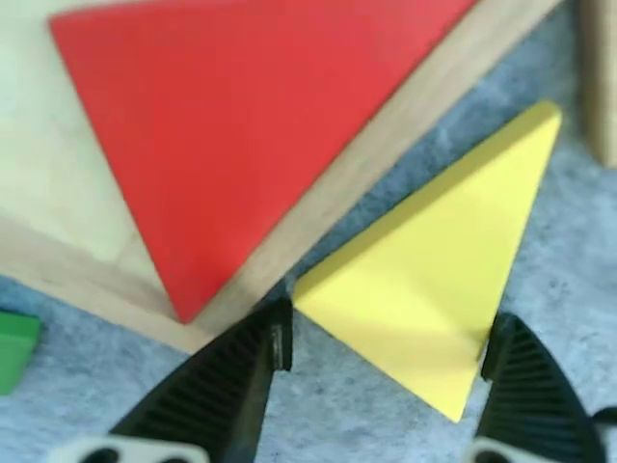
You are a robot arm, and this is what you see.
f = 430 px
(1) i need the depth for the yellow triangle at pixel <435, 280>
Solution: 0.099 m.
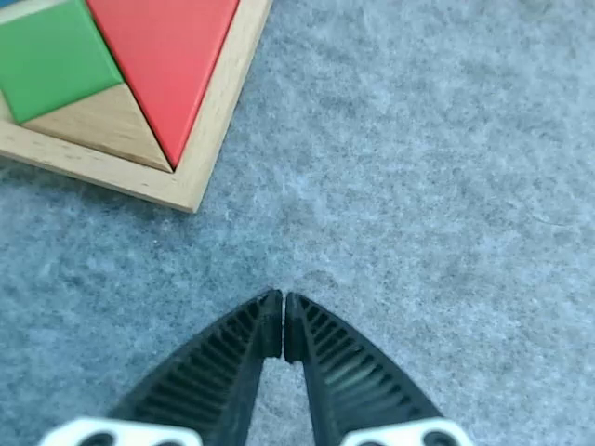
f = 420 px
(2) i need the depth for point <253, 177>
Solution: 0.147 m.
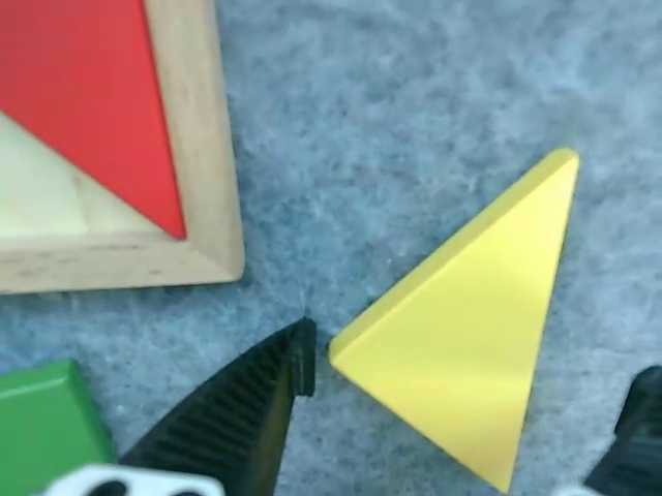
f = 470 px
(3) i need the depth for the yellow triangle at pixel <465, 351>
Solution: 0.105 m.
